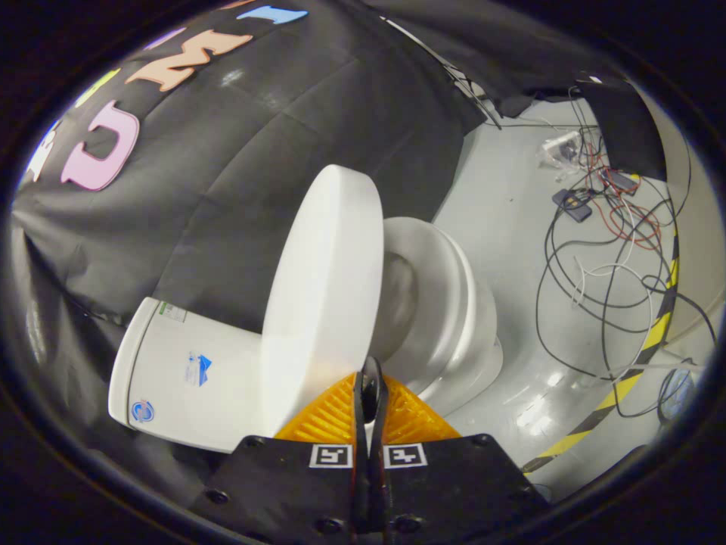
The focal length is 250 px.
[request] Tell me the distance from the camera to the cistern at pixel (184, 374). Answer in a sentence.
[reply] It's about 31.9 cm away.
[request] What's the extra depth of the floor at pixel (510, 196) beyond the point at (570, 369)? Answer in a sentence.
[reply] The floor at pixel (510, 196) is farther by 29.9 cm.
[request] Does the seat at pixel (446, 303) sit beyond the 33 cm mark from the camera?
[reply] nope
